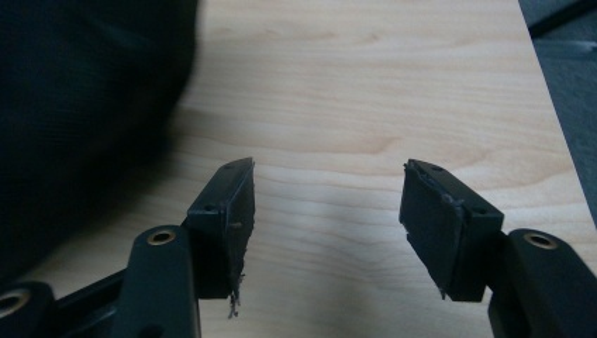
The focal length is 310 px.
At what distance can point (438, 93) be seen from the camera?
0.646 ft

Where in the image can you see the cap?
[85, 106]

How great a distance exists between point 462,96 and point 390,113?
0.048 metres

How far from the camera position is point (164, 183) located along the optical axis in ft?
0.574

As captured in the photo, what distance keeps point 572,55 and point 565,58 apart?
0.029 m

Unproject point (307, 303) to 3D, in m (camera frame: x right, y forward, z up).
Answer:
(0.004, 0.136, -0.060)

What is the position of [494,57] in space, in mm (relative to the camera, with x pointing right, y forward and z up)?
(137, 212, 78)

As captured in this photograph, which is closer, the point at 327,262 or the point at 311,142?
the point at 327,262

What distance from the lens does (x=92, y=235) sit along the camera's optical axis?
161mm

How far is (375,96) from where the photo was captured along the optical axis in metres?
0.199

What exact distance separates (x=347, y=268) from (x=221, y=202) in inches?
3.50

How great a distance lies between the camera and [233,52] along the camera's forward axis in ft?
0.769

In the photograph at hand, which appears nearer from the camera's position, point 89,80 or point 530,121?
point 89,80

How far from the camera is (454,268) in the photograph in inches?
2.92

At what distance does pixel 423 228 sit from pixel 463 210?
1.9 centimetres

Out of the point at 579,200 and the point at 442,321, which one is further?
the point at 579,200

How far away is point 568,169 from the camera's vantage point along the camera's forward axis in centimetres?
16.1

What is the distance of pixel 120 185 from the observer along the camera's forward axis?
177 mm
